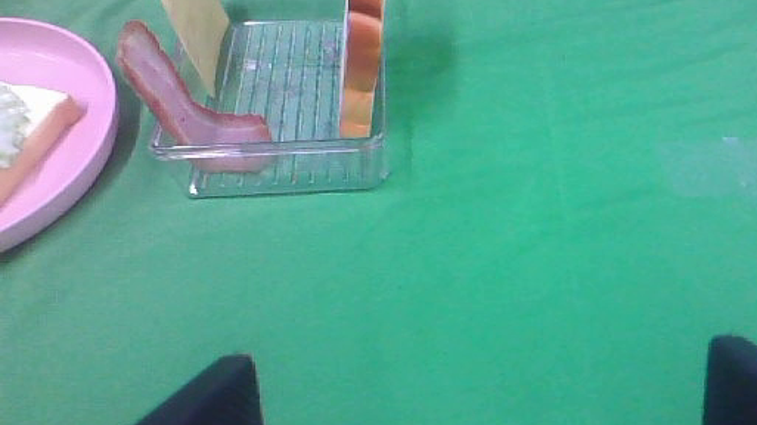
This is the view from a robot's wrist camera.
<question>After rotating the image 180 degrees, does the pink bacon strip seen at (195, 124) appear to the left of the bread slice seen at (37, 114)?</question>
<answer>yes</answer>
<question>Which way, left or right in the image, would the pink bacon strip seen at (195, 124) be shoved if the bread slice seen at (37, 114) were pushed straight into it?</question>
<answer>right</answer>
